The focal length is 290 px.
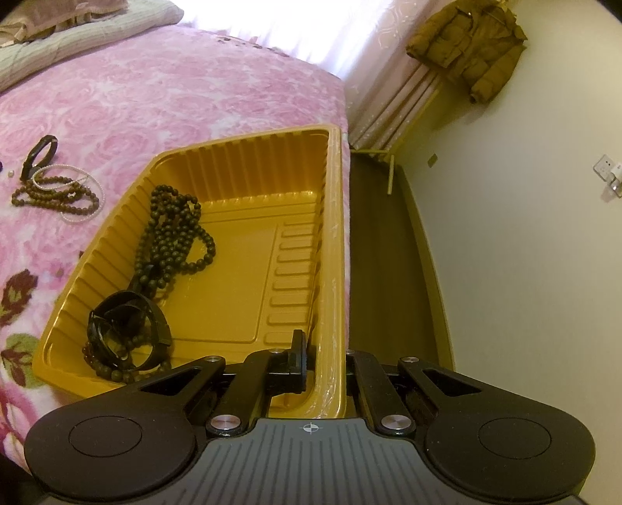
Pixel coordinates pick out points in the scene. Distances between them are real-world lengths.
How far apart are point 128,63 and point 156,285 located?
0.716m

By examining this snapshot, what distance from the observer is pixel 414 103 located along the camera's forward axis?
1.577 metres

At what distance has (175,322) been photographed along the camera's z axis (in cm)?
20.6

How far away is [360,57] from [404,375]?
6.219 ft

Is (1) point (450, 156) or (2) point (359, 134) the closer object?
(1) point (450, 156)

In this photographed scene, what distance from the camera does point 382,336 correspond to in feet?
3.734

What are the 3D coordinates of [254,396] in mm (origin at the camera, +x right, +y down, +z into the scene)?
(-14, 32, 67)

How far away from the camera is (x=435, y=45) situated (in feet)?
3.839

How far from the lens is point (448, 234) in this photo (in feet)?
4.534

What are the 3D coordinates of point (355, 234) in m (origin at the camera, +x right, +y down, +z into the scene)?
(0.221, -0.170, 1.429)

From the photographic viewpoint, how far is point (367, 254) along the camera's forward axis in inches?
54.62

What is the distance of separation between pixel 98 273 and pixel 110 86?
0.514 metres

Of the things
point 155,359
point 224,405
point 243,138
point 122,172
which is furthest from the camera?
point 122,172

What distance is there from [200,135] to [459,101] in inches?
69.55

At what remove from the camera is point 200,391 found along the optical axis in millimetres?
67

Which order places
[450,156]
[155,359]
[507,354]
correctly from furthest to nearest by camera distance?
[450,156] > [507,354] > [155,359]

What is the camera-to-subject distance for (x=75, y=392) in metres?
0.104

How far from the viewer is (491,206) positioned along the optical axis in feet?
3.727

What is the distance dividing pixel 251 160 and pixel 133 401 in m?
0.263

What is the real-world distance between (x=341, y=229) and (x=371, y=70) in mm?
1824

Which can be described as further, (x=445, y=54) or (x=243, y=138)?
(x=445, y=54)

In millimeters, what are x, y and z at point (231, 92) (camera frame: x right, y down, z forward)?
(-190, -420, 582)

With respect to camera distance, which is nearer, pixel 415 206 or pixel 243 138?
pixel 243 138
